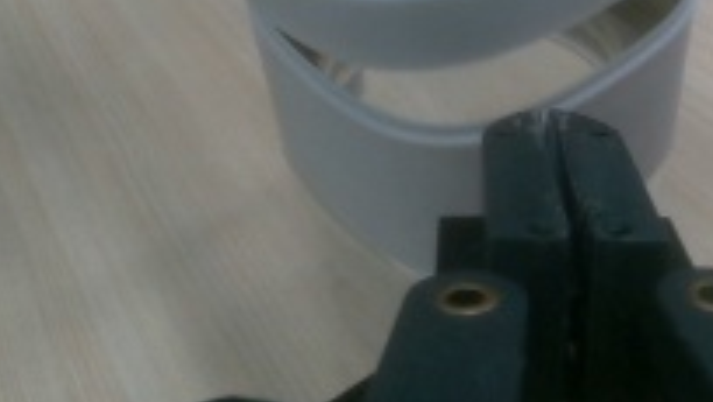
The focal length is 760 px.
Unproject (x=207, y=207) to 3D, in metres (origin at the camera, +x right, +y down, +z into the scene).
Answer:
(-0.045, 0.002, 0.250)

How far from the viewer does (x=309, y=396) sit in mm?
204

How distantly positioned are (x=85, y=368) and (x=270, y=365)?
0.050 meters

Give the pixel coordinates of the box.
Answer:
[431, 162]

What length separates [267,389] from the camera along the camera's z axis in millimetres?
207

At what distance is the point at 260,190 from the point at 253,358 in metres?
0.059

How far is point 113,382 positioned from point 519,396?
0.177 meters

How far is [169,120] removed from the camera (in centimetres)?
27.9

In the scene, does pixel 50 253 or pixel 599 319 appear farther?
pixel 50 253

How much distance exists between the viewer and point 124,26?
320 millimetres

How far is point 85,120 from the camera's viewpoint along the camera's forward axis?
0.934 feet

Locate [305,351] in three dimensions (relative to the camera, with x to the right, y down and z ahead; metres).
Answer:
(-0.012, 0.040, 0.213)

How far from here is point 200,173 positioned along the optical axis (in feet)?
0.856

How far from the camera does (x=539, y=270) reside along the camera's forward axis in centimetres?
7.7

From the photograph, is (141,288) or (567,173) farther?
(141,288)

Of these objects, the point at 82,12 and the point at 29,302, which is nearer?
the point at 29,302

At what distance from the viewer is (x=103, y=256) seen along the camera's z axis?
24.4 cm

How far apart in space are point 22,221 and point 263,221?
0.077m
